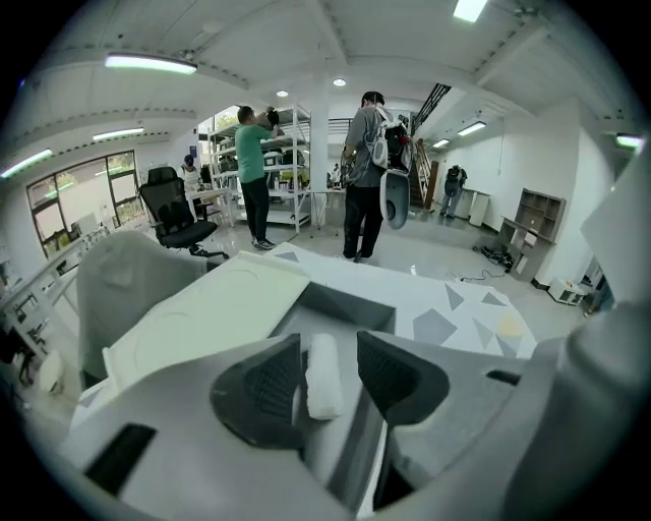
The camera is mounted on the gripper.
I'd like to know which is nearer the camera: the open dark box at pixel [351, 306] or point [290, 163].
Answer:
The open dark box at pixel [351, 306], by the look of it.
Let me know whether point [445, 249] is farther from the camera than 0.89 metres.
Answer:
Yes.
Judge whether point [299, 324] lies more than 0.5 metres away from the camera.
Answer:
No.
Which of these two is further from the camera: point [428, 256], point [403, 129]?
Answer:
Looks like point [428, 256].
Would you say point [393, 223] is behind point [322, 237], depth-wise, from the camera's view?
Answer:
No.
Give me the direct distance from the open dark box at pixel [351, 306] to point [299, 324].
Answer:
Straight line: 0.08 metres.
